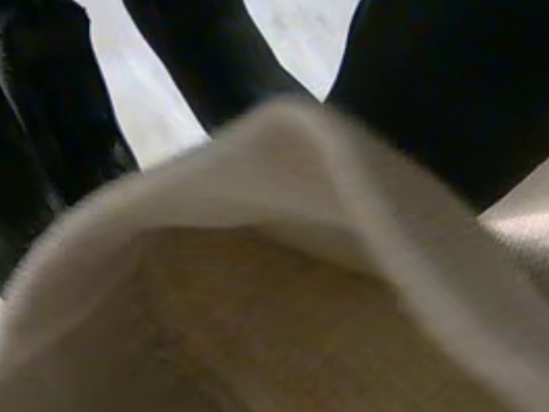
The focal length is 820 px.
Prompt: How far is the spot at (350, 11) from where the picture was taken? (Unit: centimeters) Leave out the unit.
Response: 97.8

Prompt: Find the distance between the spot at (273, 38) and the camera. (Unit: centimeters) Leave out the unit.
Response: 96.2

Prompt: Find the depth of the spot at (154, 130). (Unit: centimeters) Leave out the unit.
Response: 88.1

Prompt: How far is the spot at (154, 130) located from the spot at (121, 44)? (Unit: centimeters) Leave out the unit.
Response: 13.6

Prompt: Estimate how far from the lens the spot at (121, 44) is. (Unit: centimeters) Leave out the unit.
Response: 95.4

